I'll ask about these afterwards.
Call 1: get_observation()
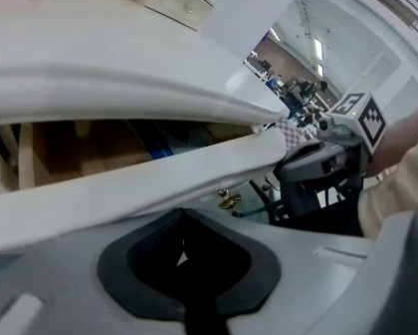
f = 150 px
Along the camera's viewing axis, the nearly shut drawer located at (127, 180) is 93 mm out.
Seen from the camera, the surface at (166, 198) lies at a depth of 106 mm.
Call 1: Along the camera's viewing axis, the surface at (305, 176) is 209 mm out.
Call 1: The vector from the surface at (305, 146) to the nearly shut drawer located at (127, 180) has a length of 277 mm.
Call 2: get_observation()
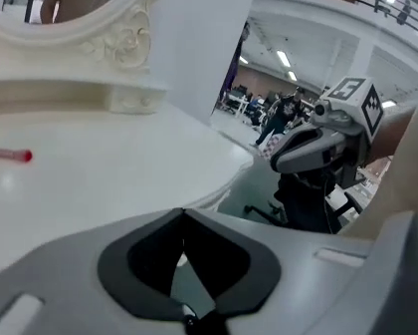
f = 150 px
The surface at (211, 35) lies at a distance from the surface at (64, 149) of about 741 mm.
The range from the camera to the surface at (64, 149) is 180 mm.
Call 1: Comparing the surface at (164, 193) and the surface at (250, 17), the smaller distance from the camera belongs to the surface at (164, 193).
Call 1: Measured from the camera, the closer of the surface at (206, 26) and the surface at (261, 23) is the surface at (206, 26).
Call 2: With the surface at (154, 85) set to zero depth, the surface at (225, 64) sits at 409 mm.
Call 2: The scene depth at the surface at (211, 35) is 539 mm.
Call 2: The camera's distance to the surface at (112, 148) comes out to 240 mm.
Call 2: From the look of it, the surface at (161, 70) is 469 mm from the camera.
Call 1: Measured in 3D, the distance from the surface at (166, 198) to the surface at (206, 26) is 612 mm.
